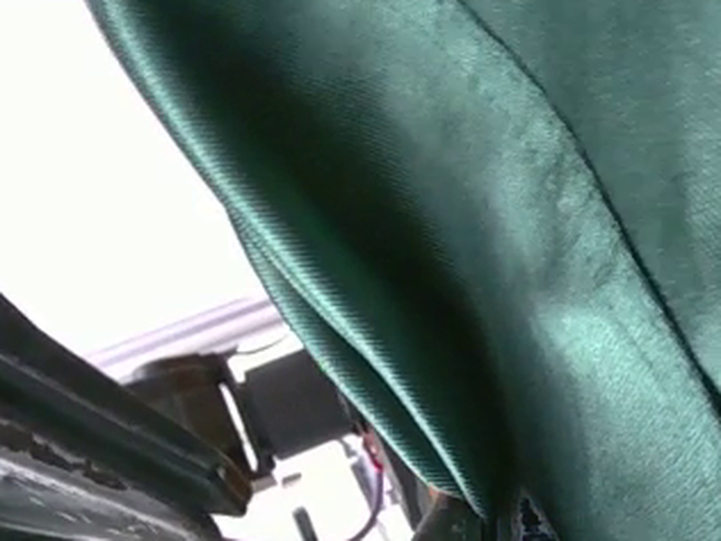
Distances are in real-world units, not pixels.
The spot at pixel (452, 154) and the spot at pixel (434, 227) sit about 0.5 inches from each other.
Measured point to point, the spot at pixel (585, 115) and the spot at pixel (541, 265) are 0.8 inches apart.
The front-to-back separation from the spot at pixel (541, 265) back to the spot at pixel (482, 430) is 0.9 inches.
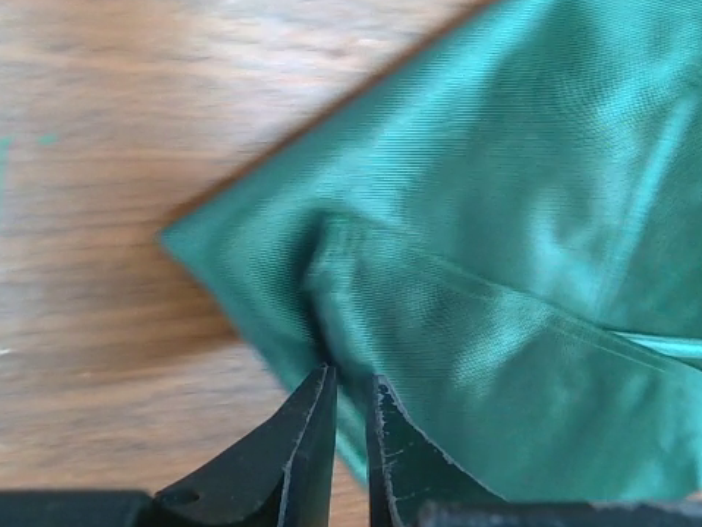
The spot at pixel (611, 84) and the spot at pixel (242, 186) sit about 4.6 inches from each other.
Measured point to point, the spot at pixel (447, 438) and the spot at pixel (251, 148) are 4.6 inches apart.
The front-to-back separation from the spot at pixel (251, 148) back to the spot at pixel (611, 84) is 1.1 inches.
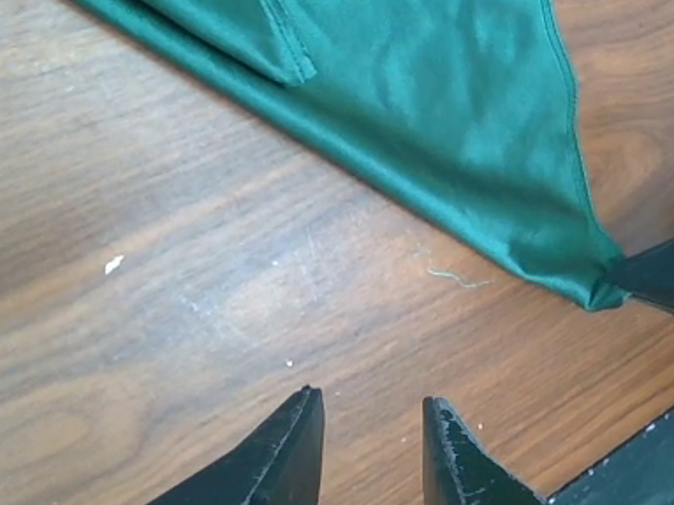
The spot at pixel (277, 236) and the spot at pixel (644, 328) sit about 10.0 inches from each other.
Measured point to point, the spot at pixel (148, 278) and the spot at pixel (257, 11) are 4.6 inches apart.
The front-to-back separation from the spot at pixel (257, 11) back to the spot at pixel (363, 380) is 2.1 inches.
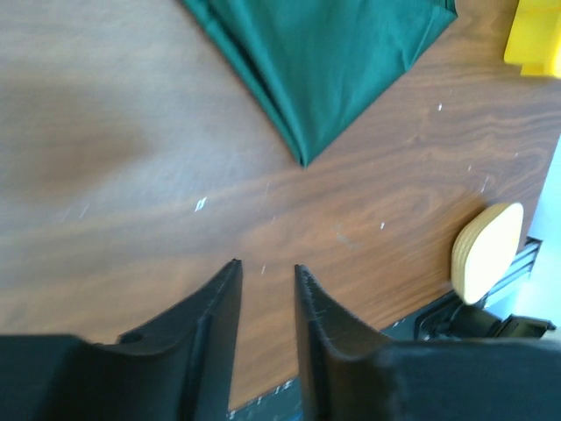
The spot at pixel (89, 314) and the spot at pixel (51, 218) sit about 2.8 inches from each other.
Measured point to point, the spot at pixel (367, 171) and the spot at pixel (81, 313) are 10.4 inches apart.
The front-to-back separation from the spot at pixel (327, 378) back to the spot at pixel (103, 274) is 6.8 inches.
